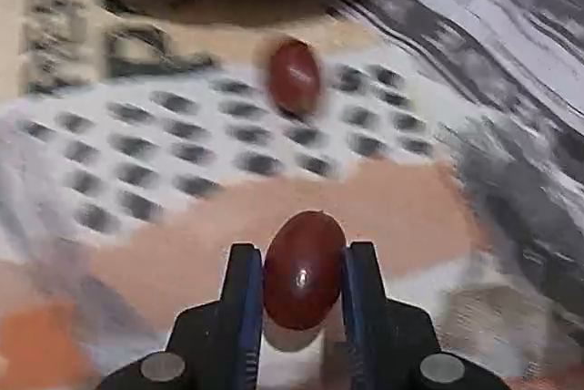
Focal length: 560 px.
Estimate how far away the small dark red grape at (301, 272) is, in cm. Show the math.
Actual span ≈ 2.8 cm
Opposite edges: (295, 330), (309, 211)
Apparent span = √((309 - 295)² + (330 - 211)²) = 120 px
Distance = focal length × actual span / apparent span = 560 × 2.8 / 120 = 13.1 cm
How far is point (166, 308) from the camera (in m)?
0.142
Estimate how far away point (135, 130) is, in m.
0.173
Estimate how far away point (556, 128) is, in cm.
20.7
